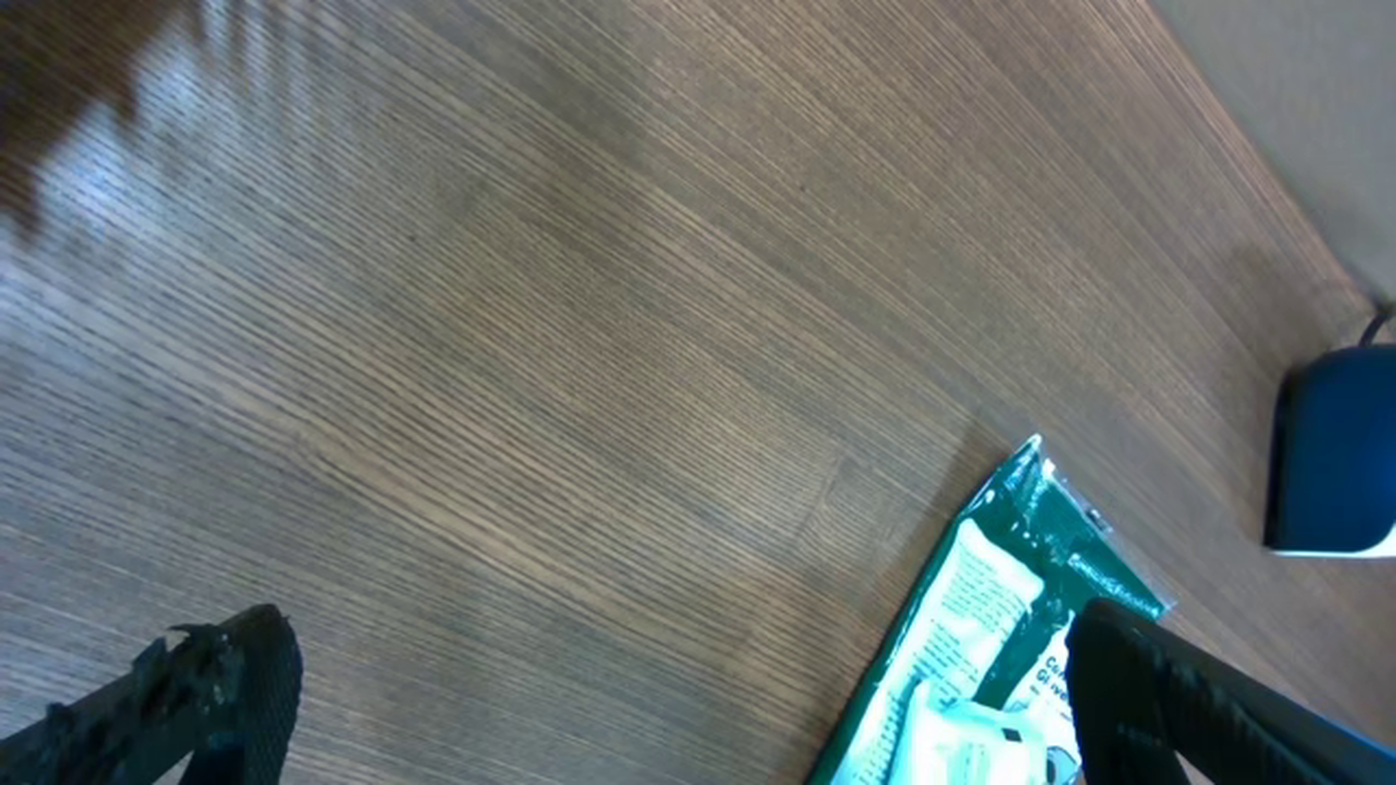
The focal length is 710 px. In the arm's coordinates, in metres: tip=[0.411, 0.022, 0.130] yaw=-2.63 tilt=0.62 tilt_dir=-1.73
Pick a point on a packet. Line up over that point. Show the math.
Packet: at (1026, 559)
Where the gripper would land: (515, 501)
Error right in the image ≈ 0.218 m
Error up in the image ≈ -0.034 m
Image right, in the arm's axes = (cos(yaw), sin(yaw)) = (cos(-2.63), sin(-2.63)) = (-0.872, -0.490)
Image up, in the arm's axes = (-sin(yaw), cos(yaw)) = (0.490, -0.872)
Move = error right · image right + error up · image up = 0.218 · (-0.872, -0.490) + (-0.034) · (0.490, -0.872) = (-0.207, -0.077) m
New position = tip + move = (0.411, 0.022) + (-0.207, -0.077) = (0.204, -0.055) m
Distance to move = √((-0.207)² + (-0.077)²) = 0.221 m
Lined up before the move (within 0.02 m)? 0.221 ≥ 0.02, so no
